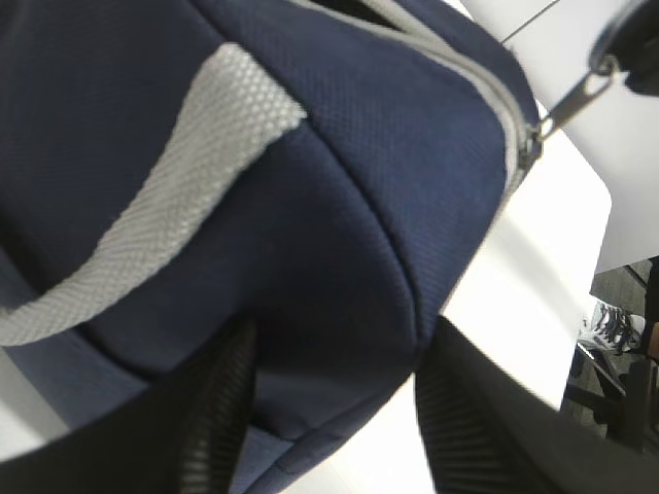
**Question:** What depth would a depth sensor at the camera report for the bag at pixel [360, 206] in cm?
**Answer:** 9.4

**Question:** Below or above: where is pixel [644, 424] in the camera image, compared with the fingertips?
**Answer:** below

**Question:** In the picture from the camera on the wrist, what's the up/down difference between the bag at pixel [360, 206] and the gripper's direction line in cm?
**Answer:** up by 4.3

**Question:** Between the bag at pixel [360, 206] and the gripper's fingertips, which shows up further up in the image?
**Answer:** the bag at pixel [360, 206]

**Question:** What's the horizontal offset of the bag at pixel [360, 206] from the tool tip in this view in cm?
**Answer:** right by 0.4

